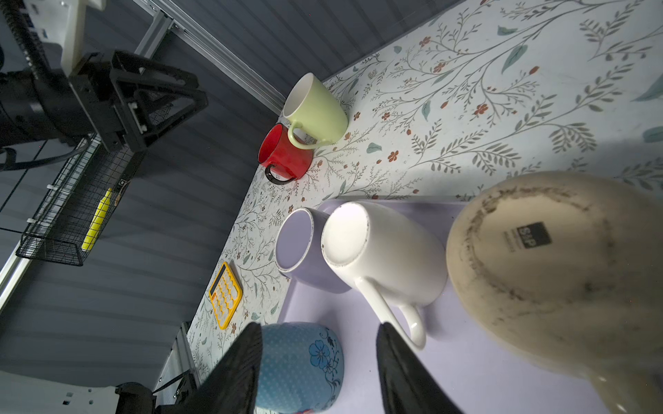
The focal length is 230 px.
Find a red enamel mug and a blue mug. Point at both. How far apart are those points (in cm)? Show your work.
Red enamel mug: at (284, 160), depth ≈ 45.4 cm
Blue mug: at (300, 378), depth ≈ 22.2 cm
Offset across the image ≈ 24.0 cm
Depth offset = 45.4 − 22.2 = 23.2 cm
Distance = √(offset across the image² + depth offset²) = √(24.0² + 23.2²) = 33.4 cm
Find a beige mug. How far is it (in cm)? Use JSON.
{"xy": [556, 242], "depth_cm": 10.4}
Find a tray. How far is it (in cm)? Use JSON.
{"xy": [489, 381], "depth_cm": 16.7}
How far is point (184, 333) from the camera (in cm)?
65.1
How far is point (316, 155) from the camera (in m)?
0.487
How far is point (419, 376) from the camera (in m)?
0.065
